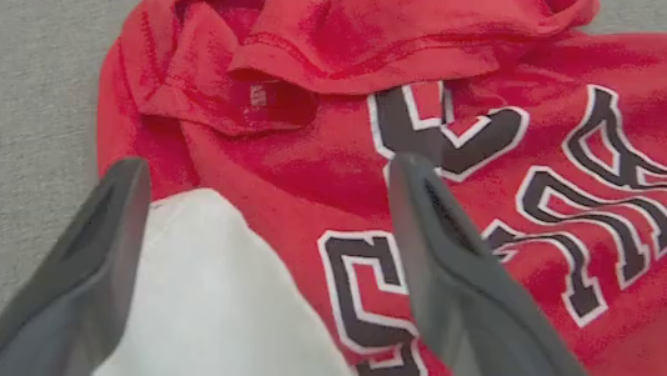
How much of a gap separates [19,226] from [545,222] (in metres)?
0.18

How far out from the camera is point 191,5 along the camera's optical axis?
239 millimetres

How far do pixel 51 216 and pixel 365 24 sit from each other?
13.3 centimetres

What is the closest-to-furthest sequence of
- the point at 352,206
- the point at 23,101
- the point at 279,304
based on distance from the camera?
the point at 279,304, the point at 352,206, the point at 23,101

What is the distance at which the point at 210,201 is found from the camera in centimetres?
18.3

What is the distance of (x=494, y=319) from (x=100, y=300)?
5.0 cm

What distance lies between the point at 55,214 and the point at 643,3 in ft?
0.93

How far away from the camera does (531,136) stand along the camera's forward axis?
22.5 cm

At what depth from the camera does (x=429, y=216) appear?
95mm

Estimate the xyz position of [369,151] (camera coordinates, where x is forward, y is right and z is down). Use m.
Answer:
(0.204, 0.011, -0.012)

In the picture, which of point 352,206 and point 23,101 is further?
point 23,101

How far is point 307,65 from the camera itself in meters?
0.22

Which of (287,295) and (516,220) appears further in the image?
(516,220)

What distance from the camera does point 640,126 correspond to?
0.802 ft

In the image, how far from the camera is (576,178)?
0.23 m

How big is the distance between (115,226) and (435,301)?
0.154 ft

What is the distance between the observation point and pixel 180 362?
0.17 meters

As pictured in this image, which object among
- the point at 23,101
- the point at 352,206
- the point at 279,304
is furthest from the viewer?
the point at 23,101

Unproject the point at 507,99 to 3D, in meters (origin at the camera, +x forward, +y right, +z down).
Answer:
(0.235, 0.064, -0.034)

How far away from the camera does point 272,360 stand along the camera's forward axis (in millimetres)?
165

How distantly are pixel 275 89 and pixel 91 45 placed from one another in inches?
3.97

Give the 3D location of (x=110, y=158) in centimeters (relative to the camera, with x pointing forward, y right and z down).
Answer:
(21.3, -8.1, -1.1)

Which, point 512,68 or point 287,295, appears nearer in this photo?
point 287,295
